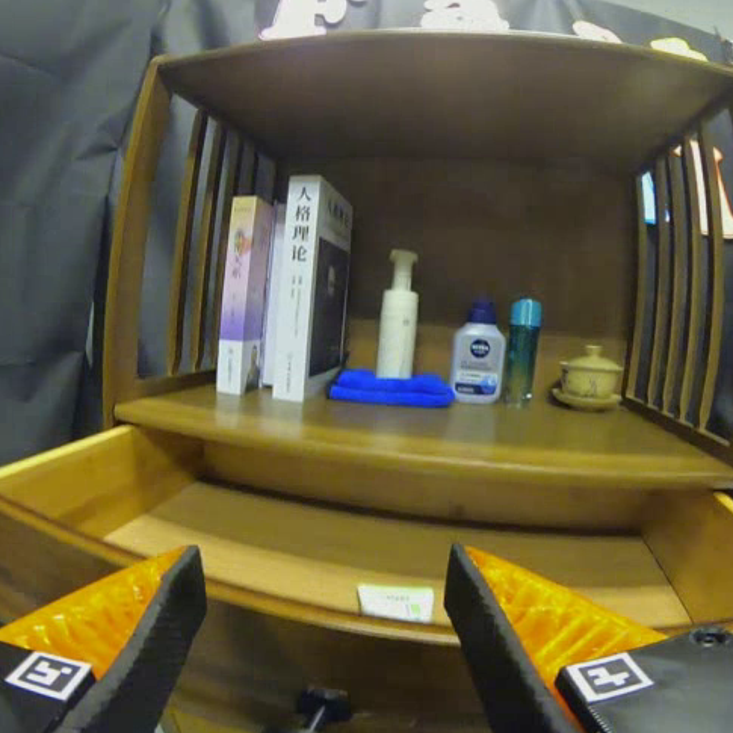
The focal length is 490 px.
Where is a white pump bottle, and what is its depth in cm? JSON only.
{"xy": [396, 303], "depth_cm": 57.7}
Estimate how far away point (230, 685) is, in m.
0.188
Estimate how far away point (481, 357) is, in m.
0.546
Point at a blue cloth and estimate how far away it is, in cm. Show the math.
Location: (423, 389)
Edge pixels: (333, 385), (452, 392)
Span in pixels = √((452 - 333)² + (392 - 385)²) = 119 px
Actual span ≈ 12.9 cm
Depth = focal length · actual span / span in pixels = 490 · 12.9 / 119 = 53.1 cm
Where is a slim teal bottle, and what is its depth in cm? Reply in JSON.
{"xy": [525, 318], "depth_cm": 54.3}
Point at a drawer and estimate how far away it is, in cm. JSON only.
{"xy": [121, 494], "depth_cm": 38.8}
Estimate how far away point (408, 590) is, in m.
0.329
